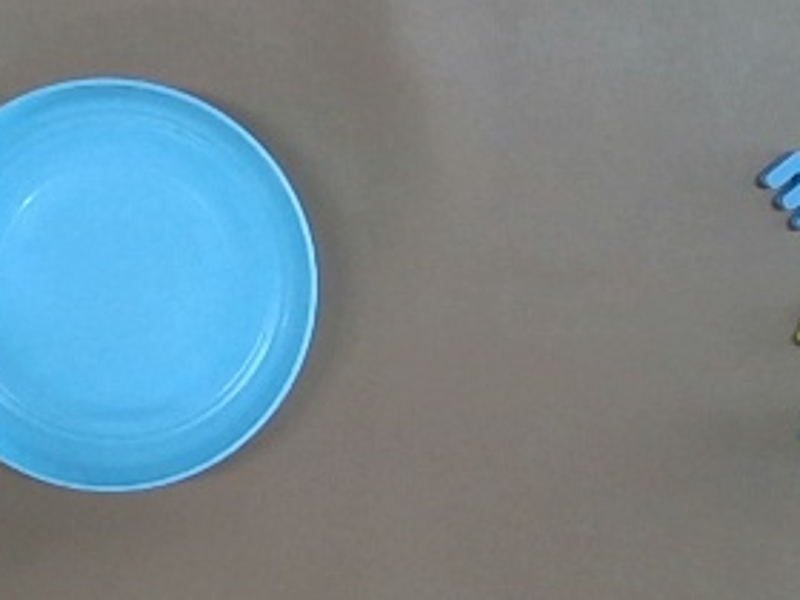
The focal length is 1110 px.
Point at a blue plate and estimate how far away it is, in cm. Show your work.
Position in the image: (104, 258)
Endpoints: (108, 81), (108, 490)
Size in the image = 490 - 81 = 409 px
True size ≈ 19.8 cm
Distance = focal length · true size / size in the image = 1110 · 19.8 / 409 = 53.7 cm
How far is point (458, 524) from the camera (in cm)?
56.7
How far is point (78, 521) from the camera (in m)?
0.561
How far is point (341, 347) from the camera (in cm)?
55.7
